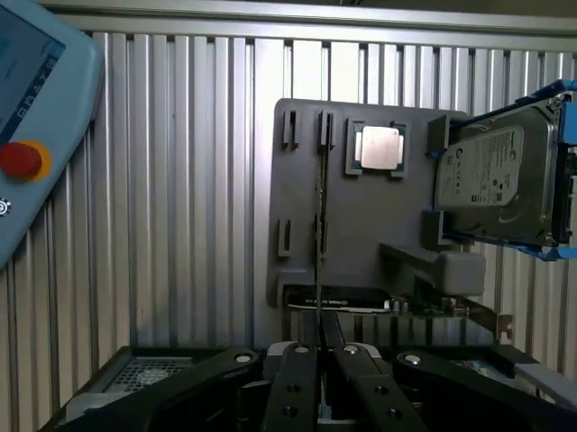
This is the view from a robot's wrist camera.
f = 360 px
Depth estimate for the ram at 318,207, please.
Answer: 36.5 cm
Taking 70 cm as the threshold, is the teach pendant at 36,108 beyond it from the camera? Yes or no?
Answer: no
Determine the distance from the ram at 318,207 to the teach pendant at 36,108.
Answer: 27.7 cm
